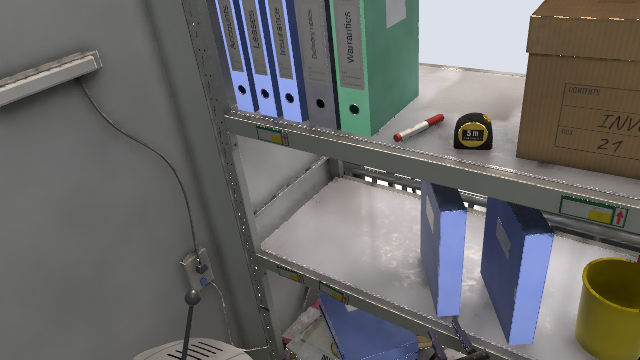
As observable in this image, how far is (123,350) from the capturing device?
53.27 inches

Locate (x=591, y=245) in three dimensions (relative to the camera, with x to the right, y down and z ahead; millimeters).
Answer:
(754, 182, 1325)

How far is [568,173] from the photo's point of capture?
0.83 metres

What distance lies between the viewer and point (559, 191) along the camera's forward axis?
0.79 meters

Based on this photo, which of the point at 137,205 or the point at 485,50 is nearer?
the point at 137,205

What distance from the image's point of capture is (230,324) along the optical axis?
5.678 feet

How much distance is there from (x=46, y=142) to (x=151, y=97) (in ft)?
0.93

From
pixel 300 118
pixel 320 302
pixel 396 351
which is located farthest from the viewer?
pixel 320 302

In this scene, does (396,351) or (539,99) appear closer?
(539,99)

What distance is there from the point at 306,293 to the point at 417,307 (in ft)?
2.25

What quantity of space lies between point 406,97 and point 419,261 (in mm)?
485

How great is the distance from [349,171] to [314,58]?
849 mm

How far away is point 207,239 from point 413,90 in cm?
81.0

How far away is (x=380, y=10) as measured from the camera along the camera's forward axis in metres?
0.93

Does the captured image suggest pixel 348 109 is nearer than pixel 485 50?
Yes

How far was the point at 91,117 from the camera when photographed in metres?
1.11

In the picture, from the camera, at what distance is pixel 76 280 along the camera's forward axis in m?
1.18

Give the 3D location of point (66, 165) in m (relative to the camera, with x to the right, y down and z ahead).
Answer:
(-0.581, -0.033, 1.093)

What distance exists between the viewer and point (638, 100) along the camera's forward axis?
0.73m

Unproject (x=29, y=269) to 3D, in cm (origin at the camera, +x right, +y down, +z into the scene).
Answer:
(-65.6, 20.2, 107.8)

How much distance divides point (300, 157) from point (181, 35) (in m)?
0.61

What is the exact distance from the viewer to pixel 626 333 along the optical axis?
95.4 cm

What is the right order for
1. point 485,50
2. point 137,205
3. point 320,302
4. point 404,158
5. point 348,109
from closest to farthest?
point 404,158 → point 348,109 → point 137,205 → point 485,50 → point 320,302
